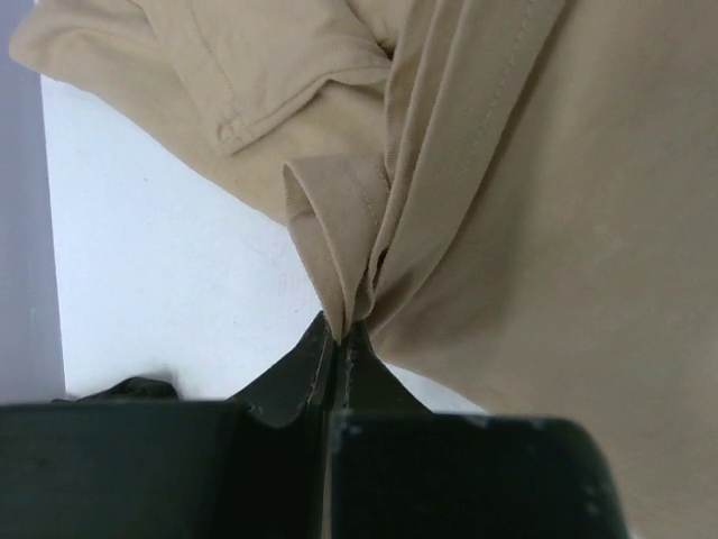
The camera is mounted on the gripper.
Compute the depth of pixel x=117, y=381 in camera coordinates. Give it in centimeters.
I'd estimate 33.8 centimeters.

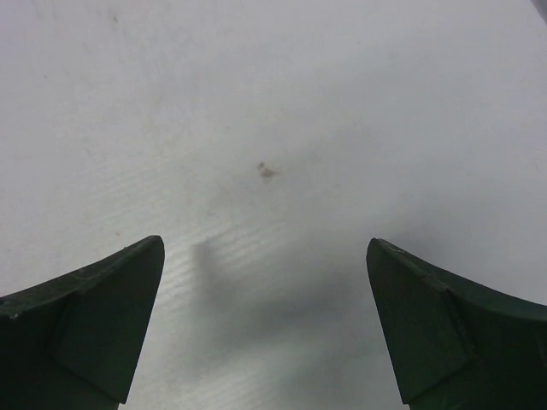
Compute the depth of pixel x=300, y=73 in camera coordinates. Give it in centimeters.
I'd estimate 19.7 centimeters.

